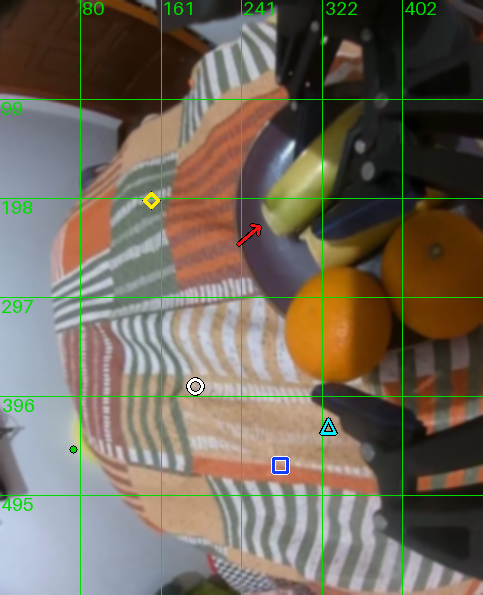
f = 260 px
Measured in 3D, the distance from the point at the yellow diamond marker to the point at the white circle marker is 22 cm.
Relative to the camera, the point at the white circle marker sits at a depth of 25 cm.
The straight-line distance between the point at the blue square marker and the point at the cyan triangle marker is 6 cm.
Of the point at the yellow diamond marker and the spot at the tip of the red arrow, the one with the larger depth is the point at the yellow diamond marker.
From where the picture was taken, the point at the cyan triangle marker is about 17 cm away.
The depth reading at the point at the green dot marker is 76 cm.
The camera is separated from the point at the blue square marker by 19 cm.
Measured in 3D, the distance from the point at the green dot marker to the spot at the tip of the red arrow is 112 cm.
